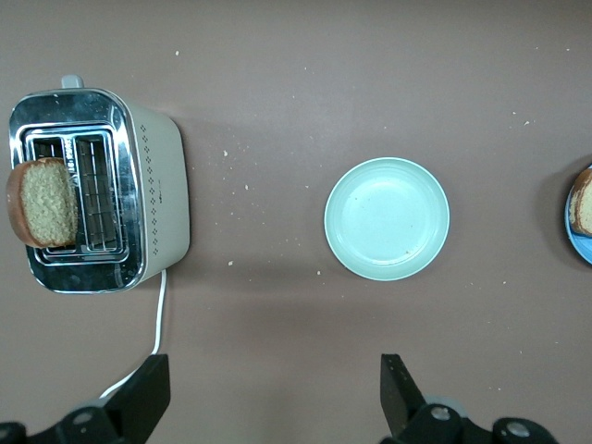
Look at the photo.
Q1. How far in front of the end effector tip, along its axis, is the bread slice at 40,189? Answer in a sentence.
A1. Counting only the direction the gripper points, the bread slice at 40,189 is ahead of the jaw tips by 25 centimeters.

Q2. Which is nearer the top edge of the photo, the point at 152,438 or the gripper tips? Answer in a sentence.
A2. The gripper tips are closer to the top edge than the point at 152,438.

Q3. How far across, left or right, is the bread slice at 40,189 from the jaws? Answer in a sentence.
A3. Measured left/right from the fingertips, the bread slice at 40,189 sits 29 centimeters left.

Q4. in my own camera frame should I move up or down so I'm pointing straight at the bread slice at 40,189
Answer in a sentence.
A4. From the wrist cam's viewpoint, getting the tool on the bread slice at 40,189 means going up.

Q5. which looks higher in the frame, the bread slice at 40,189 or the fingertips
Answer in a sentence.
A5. The bread slice at 40,189 is higher in the frame.

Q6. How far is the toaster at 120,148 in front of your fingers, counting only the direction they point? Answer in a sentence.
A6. Along where the gripper points, the separation between its tips and the toaster at 120,148 is 26 centimeters.

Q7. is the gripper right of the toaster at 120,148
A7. yes

